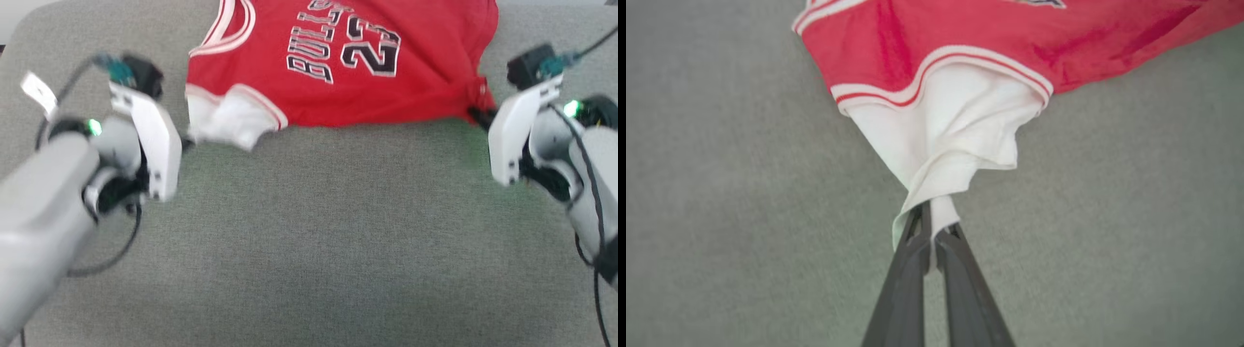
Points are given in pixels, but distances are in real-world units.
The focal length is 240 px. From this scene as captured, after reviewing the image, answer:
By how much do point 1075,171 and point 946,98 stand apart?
4.27 inches

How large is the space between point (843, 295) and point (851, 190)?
69mm

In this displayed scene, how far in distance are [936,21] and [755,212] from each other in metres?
0.178

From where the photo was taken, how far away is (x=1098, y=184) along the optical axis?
170 mm

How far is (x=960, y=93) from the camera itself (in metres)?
0.144

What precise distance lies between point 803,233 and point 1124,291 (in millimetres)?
234

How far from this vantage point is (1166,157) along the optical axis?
0.578ft

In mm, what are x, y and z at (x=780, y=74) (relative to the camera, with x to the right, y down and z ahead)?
(-113, -69, 172)

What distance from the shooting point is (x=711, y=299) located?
14.9 centimetres

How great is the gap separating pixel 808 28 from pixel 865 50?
4.7 cm

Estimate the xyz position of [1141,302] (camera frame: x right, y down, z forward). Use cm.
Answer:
(15.8, 10.4, 17.0)

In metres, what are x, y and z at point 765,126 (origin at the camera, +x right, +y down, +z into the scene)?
(-0.119, -0.028, 0.165)

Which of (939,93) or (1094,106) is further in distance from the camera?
(1094,106)

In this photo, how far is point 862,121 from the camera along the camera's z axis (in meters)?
0.152

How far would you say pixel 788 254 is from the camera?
0.504 ft

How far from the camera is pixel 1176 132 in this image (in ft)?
0.588

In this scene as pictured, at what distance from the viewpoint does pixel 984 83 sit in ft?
0.488

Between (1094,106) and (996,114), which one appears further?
(1094,106)

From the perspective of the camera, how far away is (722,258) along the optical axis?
0.152m

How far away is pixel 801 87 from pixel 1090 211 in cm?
22.8
